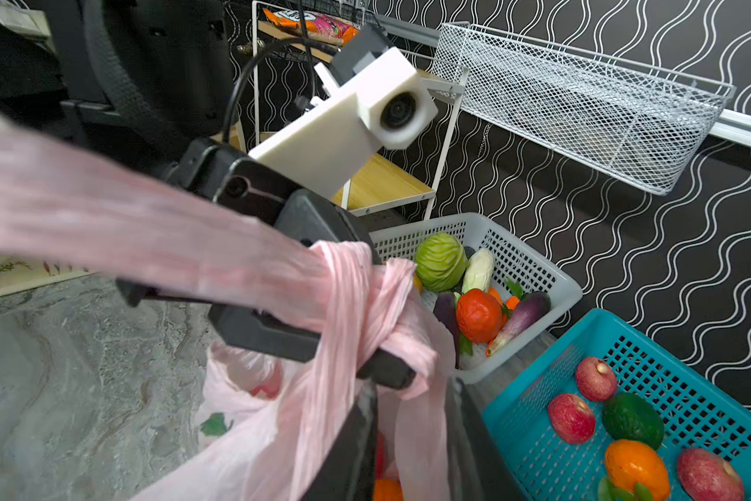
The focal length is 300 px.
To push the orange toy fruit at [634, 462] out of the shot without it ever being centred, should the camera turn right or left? Left.
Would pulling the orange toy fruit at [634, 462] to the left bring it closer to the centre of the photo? Yes.
